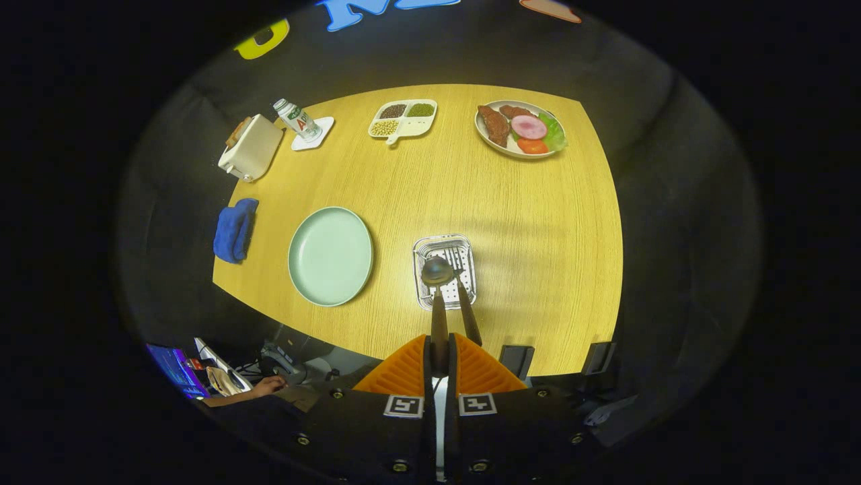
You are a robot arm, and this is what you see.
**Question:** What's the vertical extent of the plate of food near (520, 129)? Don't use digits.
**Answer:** four centimetres

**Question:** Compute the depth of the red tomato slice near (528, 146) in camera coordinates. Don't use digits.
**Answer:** thirty-six centimetres

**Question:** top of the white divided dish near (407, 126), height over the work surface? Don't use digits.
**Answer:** two centimetres

